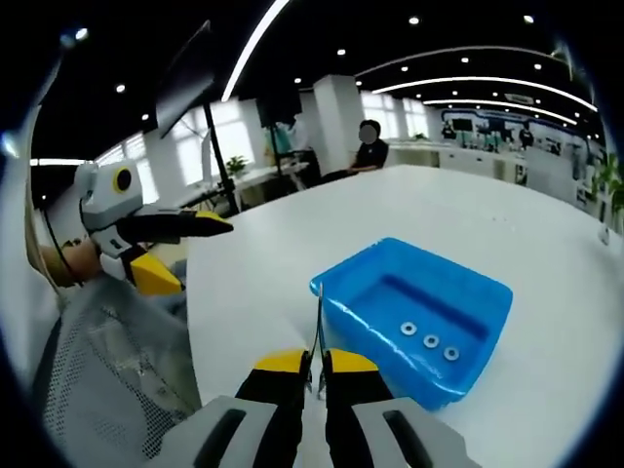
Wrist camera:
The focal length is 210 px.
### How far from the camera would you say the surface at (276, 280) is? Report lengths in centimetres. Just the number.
30.3

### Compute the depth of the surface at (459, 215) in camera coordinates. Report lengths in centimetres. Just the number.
37.5

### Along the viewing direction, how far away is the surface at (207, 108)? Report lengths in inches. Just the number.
26.6

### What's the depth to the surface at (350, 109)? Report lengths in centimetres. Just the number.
308.5

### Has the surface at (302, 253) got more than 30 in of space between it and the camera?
no

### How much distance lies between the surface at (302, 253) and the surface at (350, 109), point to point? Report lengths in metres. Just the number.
3.806

